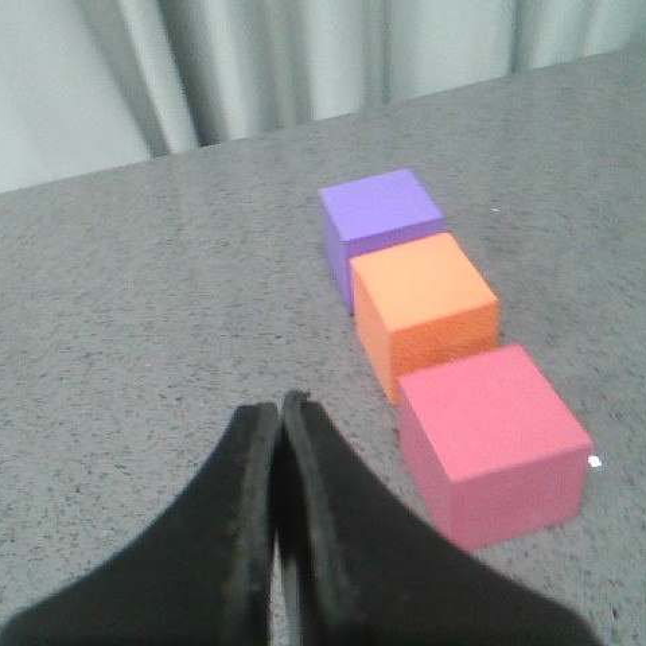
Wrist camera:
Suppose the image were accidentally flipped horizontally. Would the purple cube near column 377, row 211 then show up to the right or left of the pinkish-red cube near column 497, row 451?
right
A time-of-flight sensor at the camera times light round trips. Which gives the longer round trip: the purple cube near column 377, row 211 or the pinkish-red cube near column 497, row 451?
the purple cube
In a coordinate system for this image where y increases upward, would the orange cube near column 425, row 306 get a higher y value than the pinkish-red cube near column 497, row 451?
yes
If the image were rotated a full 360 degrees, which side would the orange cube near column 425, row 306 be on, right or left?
right
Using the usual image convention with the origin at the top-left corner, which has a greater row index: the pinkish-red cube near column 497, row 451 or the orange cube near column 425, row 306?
the pinkish-red cube
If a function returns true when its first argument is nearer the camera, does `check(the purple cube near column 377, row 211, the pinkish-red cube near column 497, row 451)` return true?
no
